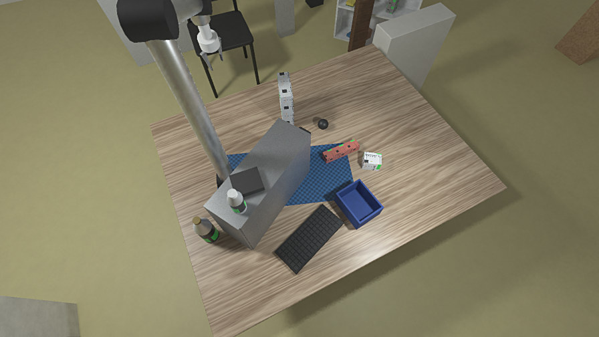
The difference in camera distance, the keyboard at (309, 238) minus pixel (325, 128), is -0.26 meters.
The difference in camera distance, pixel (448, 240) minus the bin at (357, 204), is 0.56 meters.
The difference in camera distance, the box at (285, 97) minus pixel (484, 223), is -0.60 meters.
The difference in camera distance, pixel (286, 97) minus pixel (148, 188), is -0.75 meters.
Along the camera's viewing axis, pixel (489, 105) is 2.42 meters out.
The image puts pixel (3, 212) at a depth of 2.01 meters.
